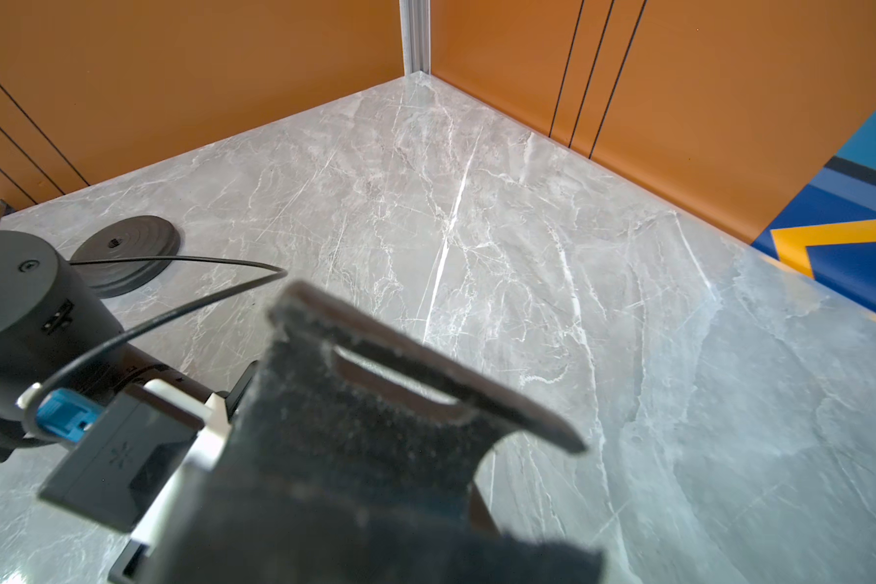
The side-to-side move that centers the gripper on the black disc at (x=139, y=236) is 12 inches left.
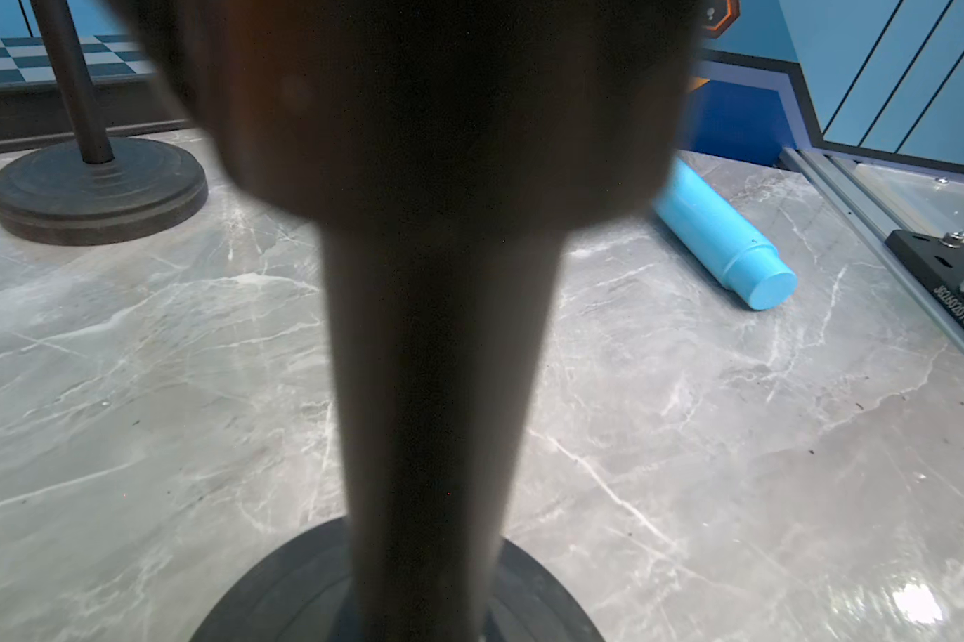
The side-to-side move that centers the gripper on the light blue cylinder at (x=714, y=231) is 7 inches right.
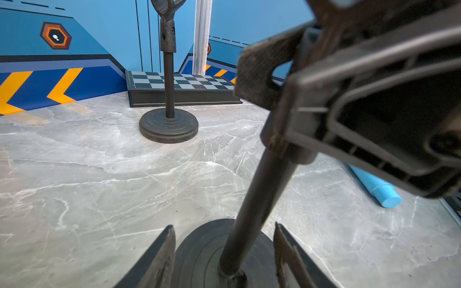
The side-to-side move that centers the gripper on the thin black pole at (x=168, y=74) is 4 inches left.
